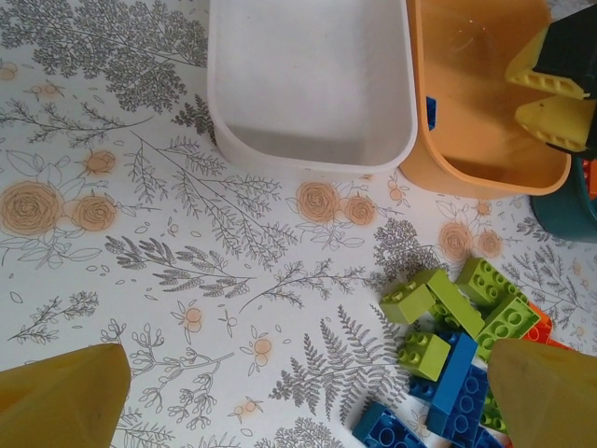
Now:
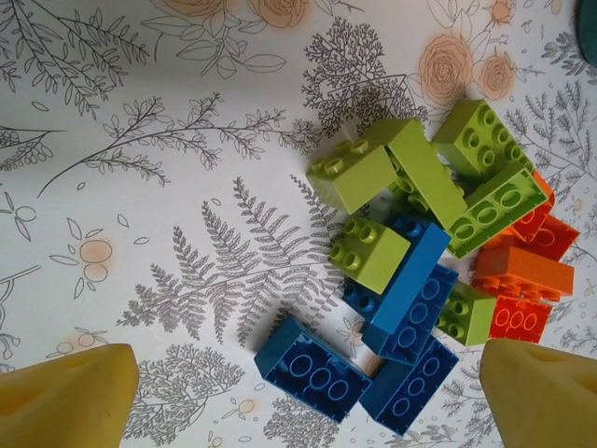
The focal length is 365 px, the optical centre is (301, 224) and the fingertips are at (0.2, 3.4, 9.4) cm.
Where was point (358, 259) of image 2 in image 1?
[418, 355]
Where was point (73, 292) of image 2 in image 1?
[248, 372]
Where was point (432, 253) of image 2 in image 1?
[467, 354]
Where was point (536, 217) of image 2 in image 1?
[542, 336]
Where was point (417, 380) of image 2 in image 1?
out of view
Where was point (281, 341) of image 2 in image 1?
[369, 419]
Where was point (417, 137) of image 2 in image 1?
[444, 279]
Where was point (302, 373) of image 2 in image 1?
[387, 443]
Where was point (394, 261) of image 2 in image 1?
[441, 357]
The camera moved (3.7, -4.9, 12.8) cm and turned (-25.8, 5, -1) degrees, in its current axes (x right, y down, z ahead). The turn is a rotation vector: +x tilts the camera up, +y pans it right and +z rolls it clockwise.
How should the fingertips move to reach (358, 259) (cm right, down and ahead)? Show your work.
Match in image 1: (418, 355)
Lens distortion: small
Without the rotation = (418, 355) rotated by (25.8, -5, 1) degrees = (377, 186)
Disparity in y = 186 − 259 = -73 px
Pixels from centre = 186 − 224 = -38 px
Depth = (focal length × move down − pixels from centre × move ahead) ÷ disparity = (365 × (-4.9) − (-38) × 12.8) ÷ (-73) = (-1788.5 − (-486.4)) ÷ (-73) = -1302.1 ÷ (-73) = 17.8 cm
Right of the camera = (x − centre x) × depth ÷ focal length = (358 − 301) × 17.8 ÷ 365 = 2.8 cm
Down from the camera = (y − centre y) × depth ÷ focal length = (259 − 224) × 17.8 ÷ 365 = 1.7 cm
From the fingertips = (right, down, depth) − fingertips = (2.8, 1.7, 17.8) − (0.2, 3.4, 9.4) = (2.6, -1.7, 8.4) cm
Would the fingertips close on that exact spot? no
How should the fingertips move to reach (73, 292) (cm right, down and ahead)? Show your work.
Match in image 1: (248, 372)
Lens distortion: small
Without the rotation = (248, 372) rotated by (25.8, -5, 1) degrees = (218, 200)
Disparity in x = 218 − 73 = 145 px
Pixels from centre = 218 − 301 = -83 px
Depth = (focal length × move right − pixels from centre × move ahead) ÷ disparity = (365 × 3.7 − (-83) × 12.8) ÷ 145 = (1350.5 − (-1062.4)) ÷ 145 = 2412.9 ÷ 145 = 16.6 cm
Right of the camera = (x − centre x) × depth ÷ focal length = (73 − 301) × 16.6 ÷ 365 = -10.4 cm
Down from the camera = (y − centre y) × depth ÷ focal length = (292 − 224) × 16.6 ÷ 365 = 3.1 cm
From the fingertips = (right, down, depth) − fingertips = (-10.4, 3.1, 16.6) − (0.2, 3.4, 9.4) = (-10.6, -0.3, 7.2) cm
Would the fingertips close on that exact spot? no
